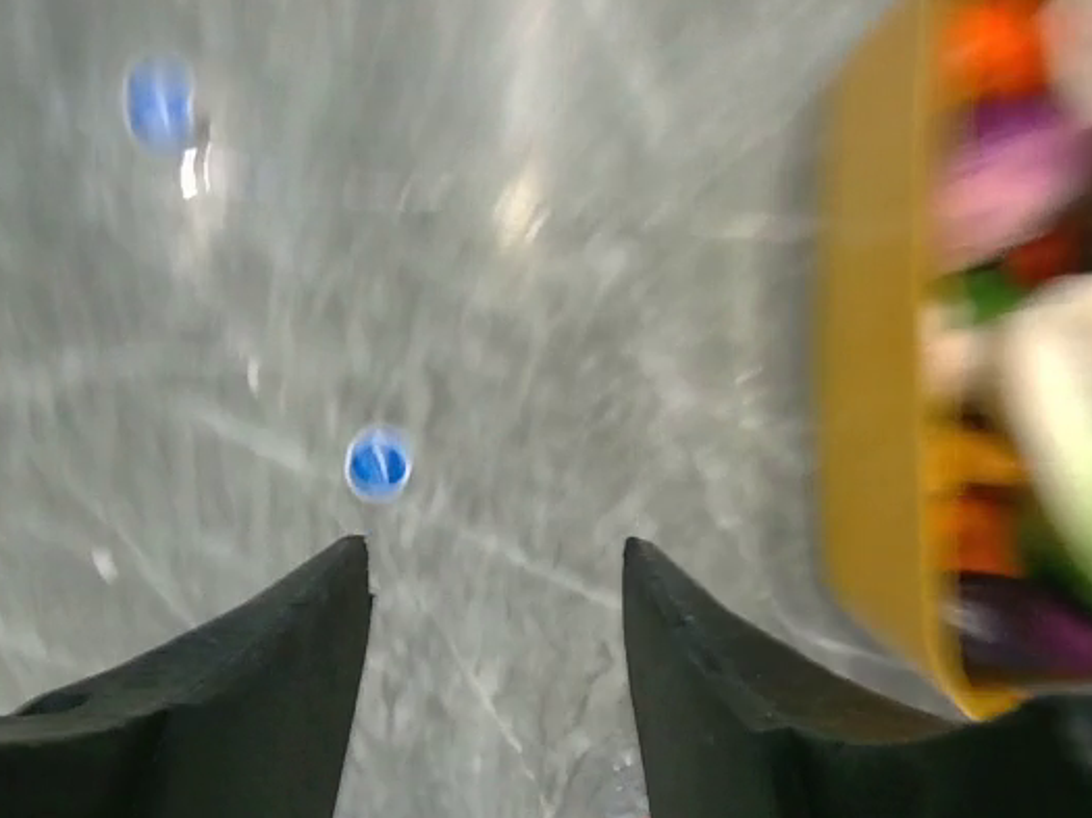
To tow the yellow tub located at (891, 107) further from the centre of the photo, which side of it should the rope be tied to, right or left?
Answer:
Right.
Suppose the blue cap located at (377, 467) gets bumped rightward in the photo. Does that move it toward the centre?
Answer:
Yes.
